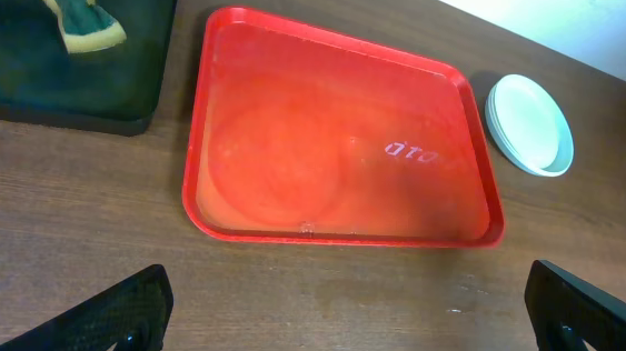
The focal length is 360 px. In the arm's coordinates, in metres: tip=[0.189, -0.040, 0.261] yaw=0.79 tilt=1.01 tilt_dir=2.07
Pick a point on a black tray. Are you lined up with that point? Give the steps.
Black tray: pixel (87, 91)
Spot straight below the gripper: (218, 326)
Offset right in the picture ≈ -0.160 m
Offset up in the picture ≈ 0.204 m
Picture right, in the arm's axes = (cos(yaw), sin(yaw)) = (cos(0.79), sin(0.79)) = (0.704, 0.710)
Picture up, in the arm's axes = (-sin(yaw), cos(yaw)) = (-0.710, 0.704)
Move = offset right · picture right + offset up · picture up = -0.160 · (0.704, 0.710) + 0.204 · (-0.710, 0.704) = (-0.257, 0.030) m
New position = tip + move = (0.189, -0.040) + (-0.257, 0.030) = (-0.068, -0.010) m
Distance to move = √((-0.257)² + 0.030²) = 0.259 m
Lined up (within 0.02 m)? 0.259 ≥ 0.02, so no
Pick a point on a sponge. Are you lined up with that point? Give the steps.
Sponge: pixel (91, 31)
Spot straight below the gripper: (218, 326)
Offset right in the picture ≈ -0.169 m
Offset up in the picture ≈ 0.258 m
Picture right, in the arm's axes = (cos(yaw), sin(yaw)) = (cos(0.79), sin(0.79)) = (0.704, 0.710)
Picture up, in the arm's axes = (-sin(yaw), cos(yaw)) = (-0.710, 0.704)
Move = offset right · picture right + offset up · picture up = -0.169 · (0.704, 0.710) + 0.258 · (-0.710, 0.704) = (-0.302, 0.062) m
New position = tip + move = (0.189, -0.040) + (-0.302, 0.062) = (-0.113, 0.022) m
Distance to move = √((-0.302)² + 0.062²) = 0.308 m
Lined up (within 0.02 m)? 0.308 ≥ 0.02, so no
